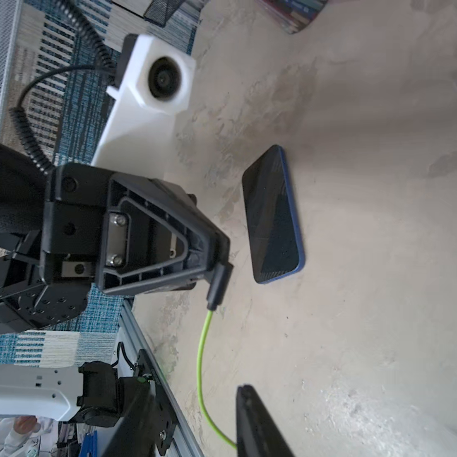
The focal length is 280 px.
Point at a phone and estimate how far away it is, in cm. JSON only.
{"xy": [271, 212], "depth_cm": 33.2}
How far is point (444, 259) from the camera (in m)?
0.190
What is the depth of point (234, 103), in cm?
45.8
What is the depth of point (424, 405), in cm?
18.7
